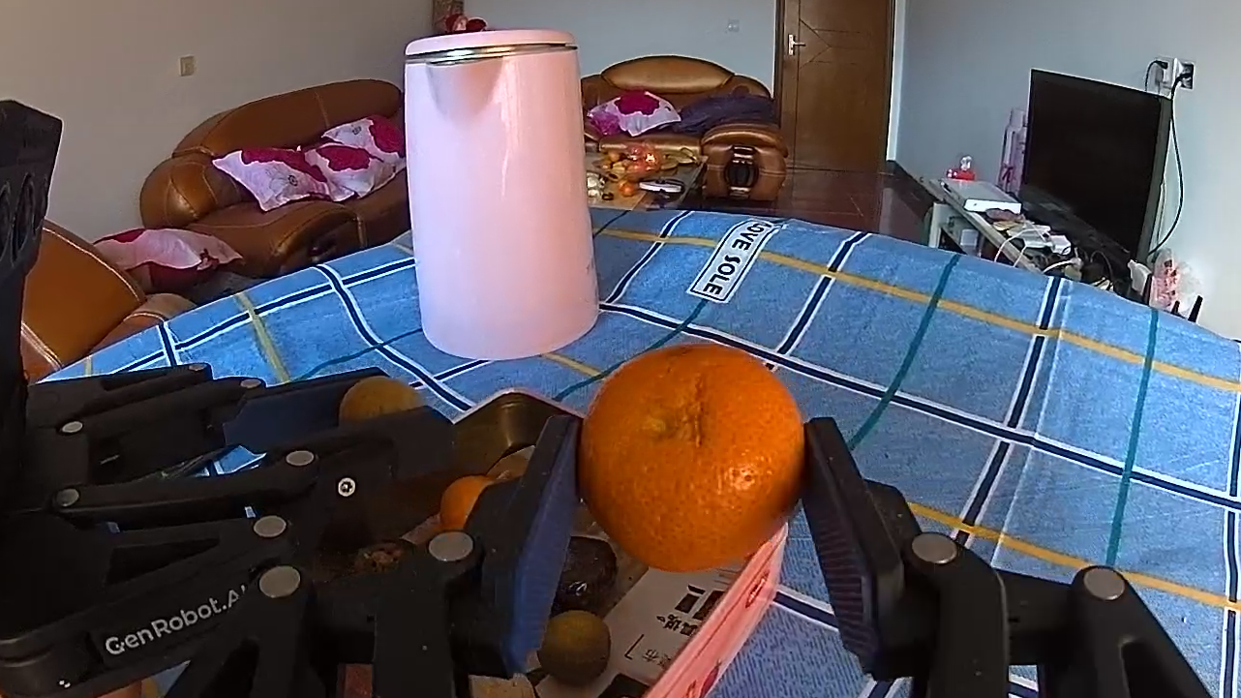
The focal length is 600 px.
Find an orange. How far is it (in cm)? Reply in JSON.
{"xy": [692, 455], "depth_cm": 9.9}
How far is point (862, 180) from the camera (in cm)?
420.0
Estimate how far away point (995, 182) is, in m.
2.494
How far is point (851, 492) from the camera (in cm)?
9.1
